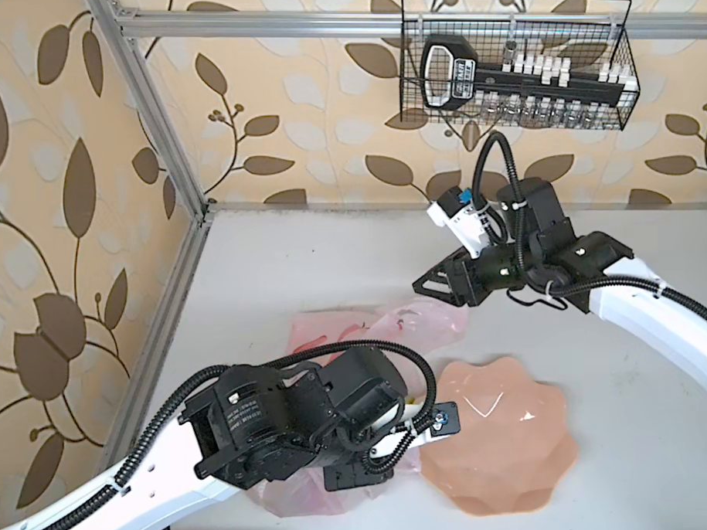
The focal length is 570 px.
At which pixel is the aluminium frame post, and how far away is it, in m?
(143, 73), 1.006 m
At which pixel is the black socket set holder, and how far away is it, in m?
(453, 76), 0.857 m
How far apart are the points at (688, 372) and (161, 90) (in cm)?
99.6
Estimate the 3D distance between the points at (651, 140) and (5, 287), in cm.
109.6
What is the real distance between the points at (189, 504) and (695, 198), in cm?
116.7
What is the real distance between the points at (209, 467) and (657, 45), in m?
0.94
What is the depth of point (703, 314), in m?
0.53
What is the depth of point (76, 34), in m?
0.87
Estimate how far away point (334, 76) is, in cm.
102.3
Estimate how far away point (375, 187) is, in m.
1.21
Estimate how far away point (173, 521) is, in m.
0.42
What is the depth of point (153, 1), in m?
0.93
